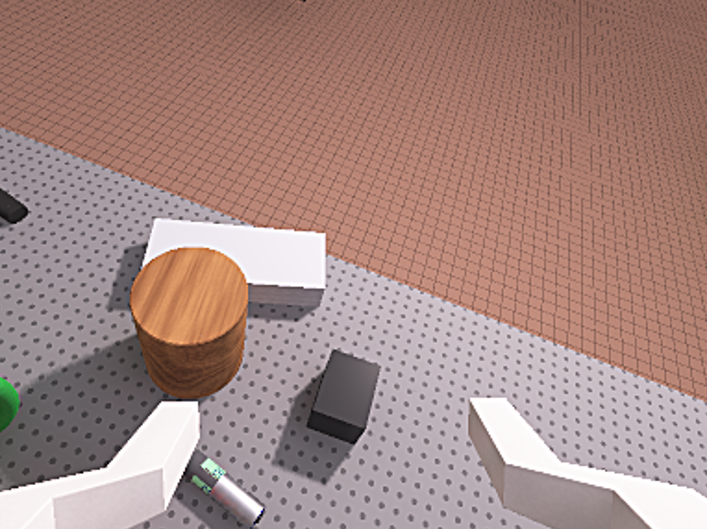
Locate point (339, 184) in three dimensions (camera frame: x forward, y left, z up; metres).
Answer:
(1.299, 0.039, 0.217)

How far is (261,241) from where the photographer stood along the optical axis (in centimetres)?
36.4

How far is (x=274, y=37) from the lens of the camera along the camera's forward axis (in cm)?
163.1

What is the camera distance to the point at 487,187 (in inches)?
55.48

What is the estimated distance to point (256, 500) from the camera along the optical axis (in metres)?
0.28

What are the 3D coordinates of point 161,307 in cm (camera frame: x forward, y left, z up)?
(26.4, 10.2, -2.2)

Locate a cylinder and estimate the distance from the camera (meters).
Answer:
[191,320], 0.263 meters

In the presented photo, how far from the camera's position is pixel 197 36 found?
5.081ft

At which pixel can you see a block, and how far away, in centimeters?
[345,396], 30.6 centimeters

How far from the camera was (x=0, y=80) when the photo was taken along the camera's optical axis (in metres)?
1.26

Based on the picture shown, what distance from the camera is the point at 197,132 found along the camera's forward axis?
4.266ft

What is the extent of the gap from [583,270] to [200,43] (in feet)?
4.37

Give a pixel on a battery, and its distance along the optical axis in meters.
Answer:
(224, 489), 0.282 meters

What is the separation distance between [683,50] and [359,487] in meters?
2.66

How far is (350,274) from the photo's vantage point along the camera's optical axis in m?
0.40
